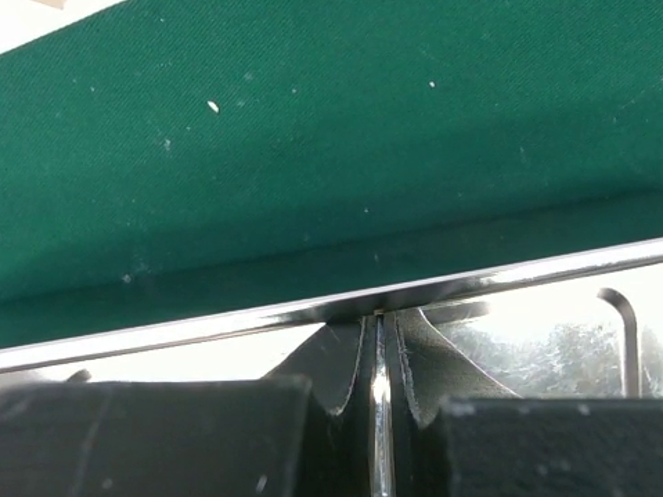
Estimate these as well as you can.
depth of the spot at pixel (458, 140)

Looks like 5.3 inches.

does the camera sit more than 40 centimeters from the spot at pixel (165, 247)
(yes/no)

no

